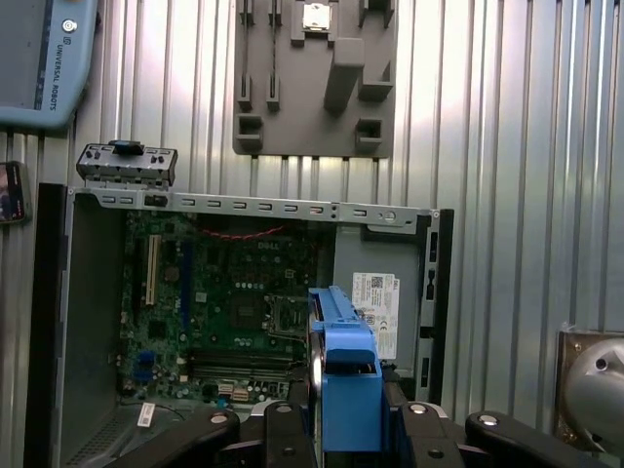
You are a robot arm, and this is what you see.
The point at (136,40) lies at roughly 499 mm from the camera.
The range from the camera to the point at (171,351) is 484 mm.
In the real scene, the point at (171,411) and the point at (136,40) are separated by 473 mm, point to point.
The point at (489,323) is at a depth of 510 mm.
The z-distance from the camera to the point at (340,18) is 492 mm.
